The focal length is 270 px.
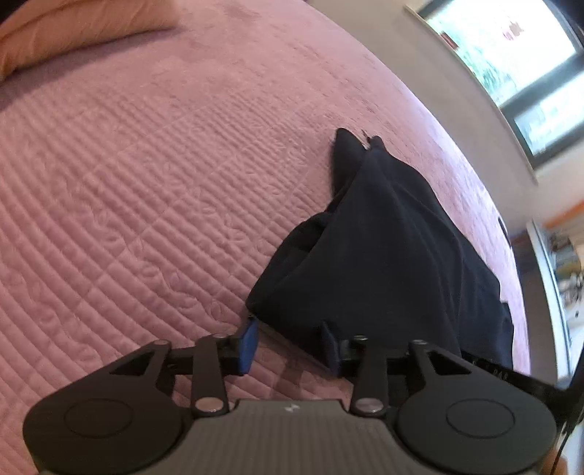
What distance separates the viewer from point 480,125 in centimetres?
144.3

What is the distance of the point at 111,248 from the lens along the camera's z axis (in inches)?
4.80

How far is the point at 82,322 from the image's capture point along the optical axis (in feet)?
0.326

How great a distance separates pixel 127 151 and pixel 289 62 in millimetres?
298

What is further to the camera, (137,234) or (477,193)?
(477,193)

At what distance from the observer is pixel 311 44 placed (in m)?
0.440

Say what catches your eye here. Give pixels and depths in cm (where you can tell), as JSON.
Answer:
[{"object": "garment", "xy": [383, 249]}, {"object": "peach pillow", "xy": [73, 26]}, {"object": "pink quilted bedspread", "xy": [145, 182], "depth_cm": 14.7}, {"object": "window", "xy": [511, 54]}, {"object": "shelf", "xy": [549, 292]}]

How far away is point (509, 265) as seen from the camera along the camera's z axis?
80.0 centimetres

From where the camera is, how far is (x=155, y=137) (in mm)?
161

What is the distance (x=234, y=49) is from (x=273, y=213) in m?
0.242

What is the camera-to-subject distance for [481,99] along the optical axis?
131.9 centimetres

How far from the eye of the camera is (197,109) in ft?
0.629

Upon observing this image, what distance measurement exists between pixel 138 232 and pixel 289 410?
0.124 metres

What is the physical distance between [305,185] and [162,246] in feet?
0.435

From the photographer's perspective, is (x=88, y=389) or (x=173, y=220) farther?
(x=173, y=220)

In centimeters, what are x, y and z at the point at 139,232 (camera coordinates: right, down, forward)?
(-8.5, -1.3, 13.5)

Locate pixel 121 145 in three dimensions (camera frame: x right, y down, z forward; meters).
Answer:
(-0.113, -0.073, 0.144)
